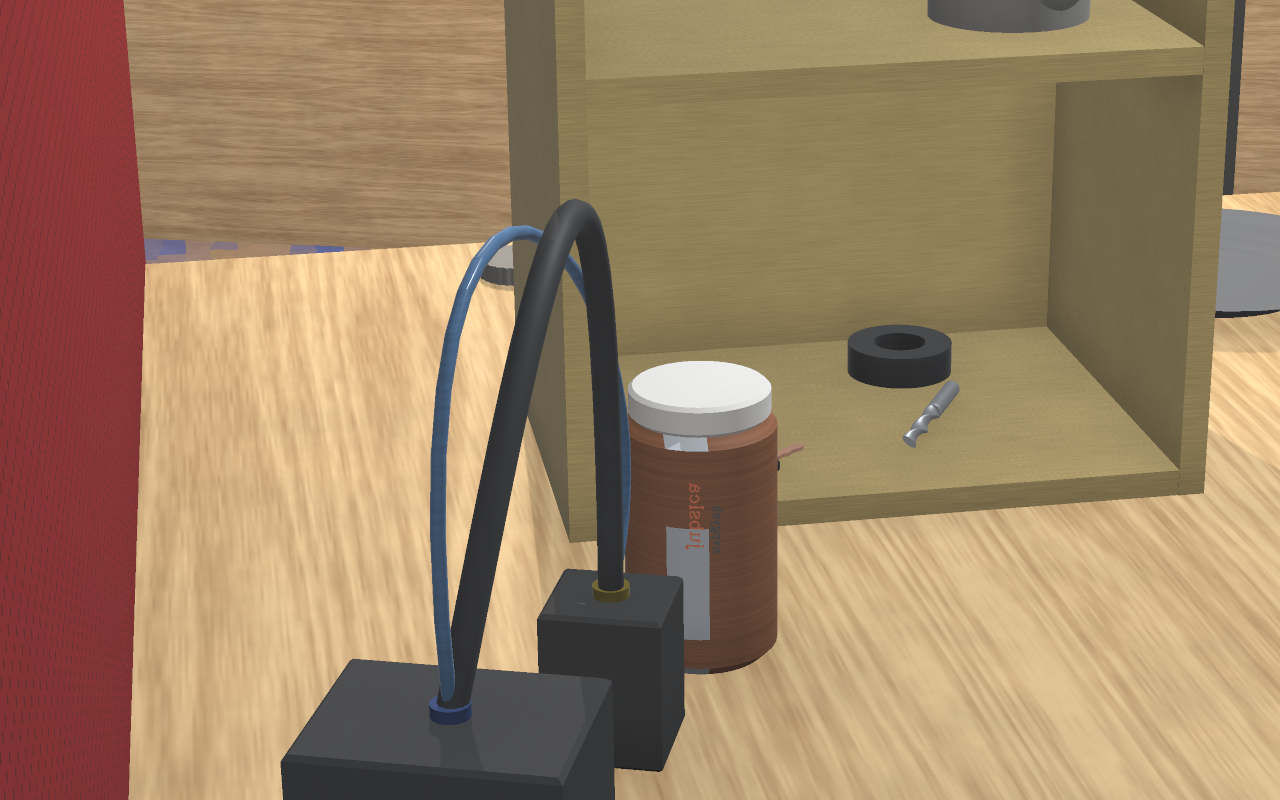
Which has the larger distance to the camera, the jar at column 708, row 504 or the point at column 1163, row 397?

The point at column 1163, row 397

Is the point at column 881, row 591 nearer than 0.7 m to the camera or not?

No

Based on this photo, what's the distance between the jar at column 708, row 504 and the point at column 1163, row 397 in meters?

0.37 m

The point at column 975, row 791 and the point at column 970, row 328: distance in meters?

0.58 m

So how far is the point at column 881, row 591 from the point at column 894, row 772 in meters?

0.19 m

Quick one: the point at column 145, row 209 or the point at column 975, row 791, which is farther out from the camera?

The point at column 145, row 209

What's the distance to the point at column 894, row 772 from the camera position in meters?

1.20 m

